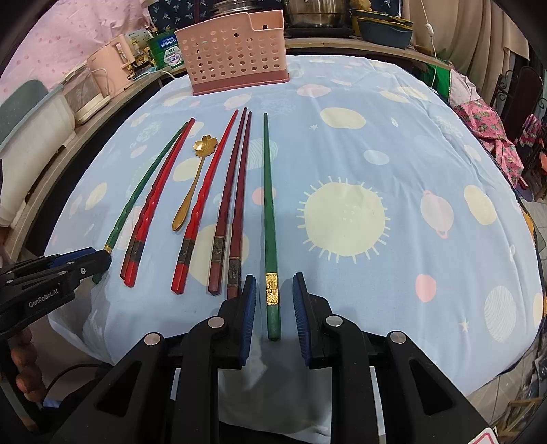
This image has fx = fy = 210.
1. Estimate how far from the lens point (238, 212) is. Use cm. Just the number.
15.5
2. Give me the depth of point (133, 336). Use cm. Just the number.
11.3
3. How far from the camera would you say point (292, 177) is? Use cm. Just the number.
16.9
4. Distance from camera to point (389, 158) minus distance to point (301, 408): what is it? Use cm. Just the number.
8.5
